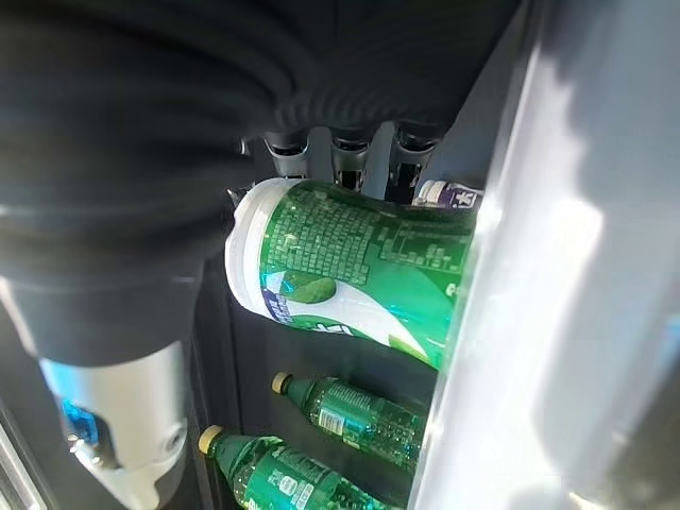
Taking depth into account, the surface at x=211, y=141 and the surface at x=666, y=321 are 0.097m apart.
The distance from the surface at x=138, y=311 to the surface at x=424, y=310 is 0.082m.
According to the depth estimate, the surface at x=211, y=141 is 0.053m from the camera.
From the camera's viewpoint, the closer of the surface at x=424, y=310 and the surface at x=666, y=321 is the surface at x=666, y=321.
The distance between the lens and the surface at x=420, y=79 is 0.066m.
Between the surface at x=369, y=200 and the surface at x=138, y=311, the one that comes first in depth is the surface at x=138, y=311.
